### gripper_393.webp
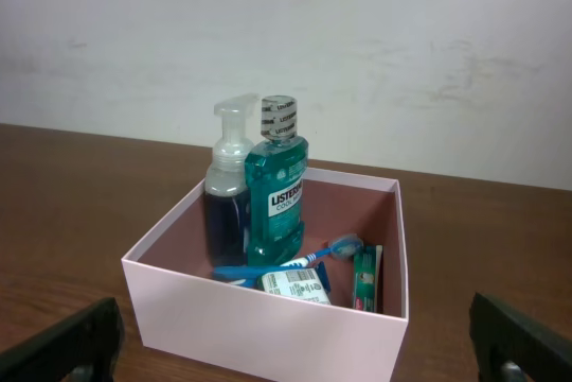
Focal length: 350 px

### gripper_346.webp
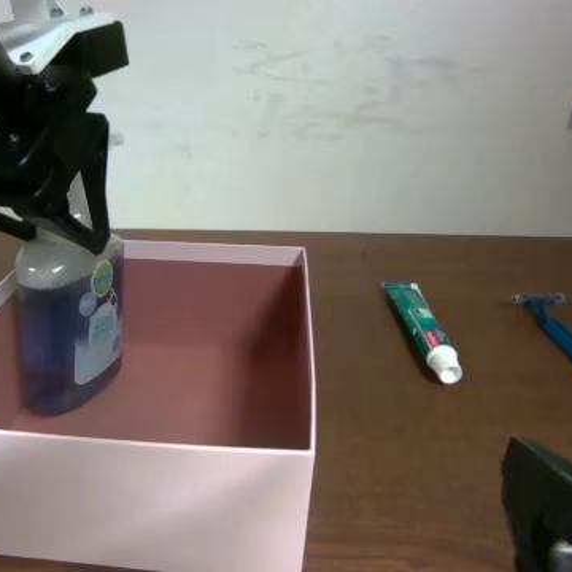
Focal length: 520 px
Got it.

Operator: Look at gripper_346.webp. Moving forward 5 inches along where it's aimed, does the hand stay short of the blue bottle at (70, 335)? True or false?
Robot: True.
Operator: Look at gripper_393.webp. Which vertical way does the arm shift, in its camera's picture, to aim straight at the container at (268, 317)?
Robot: Down.
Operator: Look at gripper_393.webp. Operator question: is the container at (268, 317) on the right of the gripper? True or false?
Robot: False.
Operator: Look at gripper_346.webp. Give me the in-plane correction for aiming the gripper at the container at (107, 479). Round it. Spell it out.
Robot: Two inches to the left; four inches down.
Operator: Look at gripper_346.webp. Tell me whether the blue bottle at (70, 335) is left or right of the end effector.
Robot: Left.
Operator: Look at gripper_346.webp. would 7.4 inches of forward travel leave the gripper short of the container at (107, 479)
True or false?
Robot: False.
